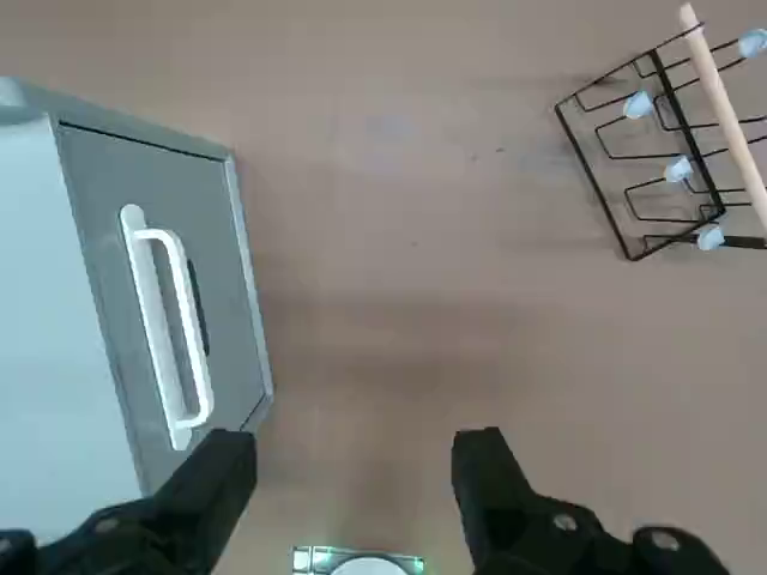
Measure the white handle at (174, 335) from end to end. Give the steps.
Actual size ≈ 16.3 cm
Edges: (151, 229), (194, 427)
Size in the image = √((194 − 151)² + (427 − 229)²) = 203 px
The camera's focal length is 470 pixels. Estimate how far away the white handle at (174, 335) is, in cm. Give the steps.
Depth = focal length × actual size / size in the image = 470 × 16.3 / 203 = 37.7 cm
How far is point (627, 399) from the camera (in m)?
0.647
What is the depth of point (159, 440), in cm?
36.2
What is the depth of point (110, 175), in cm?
33.9
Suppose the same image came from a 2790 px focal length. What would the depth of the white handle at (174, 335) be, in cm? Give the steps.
Depth = focal length × actual size / size in the image = 2790 × 16.3 / 203 = 224.0 cm
